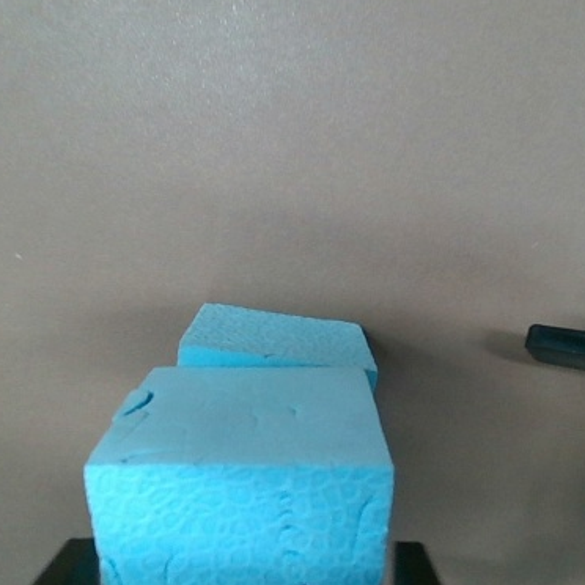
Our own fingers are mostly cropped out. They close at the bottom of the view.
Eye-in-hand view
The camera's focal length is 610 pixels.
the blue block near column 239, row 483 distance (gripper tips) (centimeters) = 5.9
